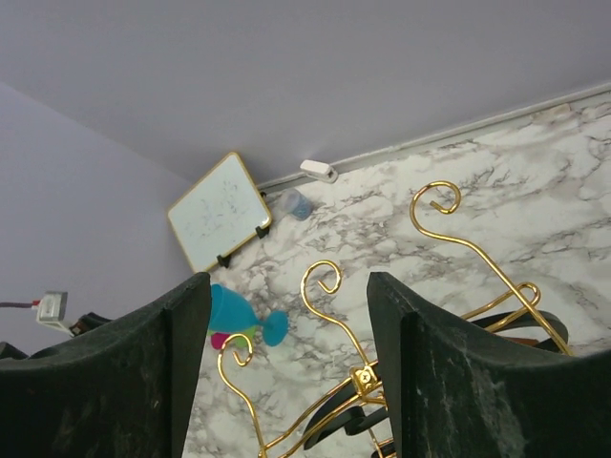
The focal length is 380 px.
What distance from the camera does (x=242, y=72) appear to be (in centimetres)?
67.9

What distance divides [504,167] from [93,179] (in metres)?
0.919

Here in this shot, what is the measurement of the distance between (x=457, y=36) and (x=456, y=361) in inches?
22.68

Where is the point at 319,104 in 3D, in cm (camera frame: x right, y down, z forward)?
(2.3, -24.1, 71.6)

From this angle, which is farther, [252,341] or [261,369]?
[252,341]

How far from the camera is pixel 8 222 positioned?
80.3 cm

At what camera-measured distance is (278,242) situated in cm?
89.4

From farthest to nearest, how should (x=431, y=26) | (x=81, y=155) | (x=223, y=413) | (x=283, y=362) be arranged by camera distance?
(x=81, y=155), (x=223, y=413), (x=283, y=362), (x=431, y=26)

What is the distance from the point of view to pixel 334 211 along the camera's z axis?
0.806m

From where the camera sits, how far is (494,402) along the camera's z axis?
0.180 ft

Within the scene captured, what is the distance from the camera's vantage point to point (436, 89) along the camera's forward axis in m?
0.620

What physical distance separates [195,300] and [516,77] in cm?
62.4

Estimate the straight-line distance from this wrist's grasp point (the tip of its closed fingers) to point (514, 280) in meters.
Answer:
0.462

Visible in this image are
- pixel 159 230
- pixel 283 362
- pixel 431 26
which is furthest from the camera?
pixel 159 230

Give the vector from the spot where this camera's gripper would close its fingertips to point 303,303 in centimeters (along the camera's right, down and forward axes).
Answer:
(-0.2, 12.8, 60.6)

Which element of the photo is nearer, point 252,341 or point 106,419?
point 106,419

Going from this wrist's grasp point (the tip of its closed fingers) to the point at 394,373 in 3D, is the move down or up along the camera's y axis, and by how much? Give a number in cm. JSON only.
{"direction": "down", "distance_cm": 2.3}

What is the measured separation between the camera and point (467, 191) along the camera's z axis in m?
0.612

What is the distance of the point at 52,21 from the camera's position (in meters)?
0.651

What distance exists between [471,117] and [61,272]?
0.934 m

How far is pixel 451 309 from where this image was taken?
54.8 centimetres

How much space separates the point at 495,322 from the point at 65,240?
932 millimetres

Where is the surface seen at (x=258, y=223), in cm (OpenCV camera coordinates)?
(-12.0, -1.7, 92.0)

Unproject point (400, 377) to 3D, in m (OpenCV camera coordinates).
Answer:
(0.026, 0.040, 0.103)

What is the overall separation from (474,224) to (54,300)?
24.54 inches

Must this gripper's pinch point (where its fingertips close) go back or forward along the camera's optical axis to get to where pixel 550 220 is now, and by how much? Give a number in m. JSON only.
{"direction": "forward", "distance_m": 0.358}
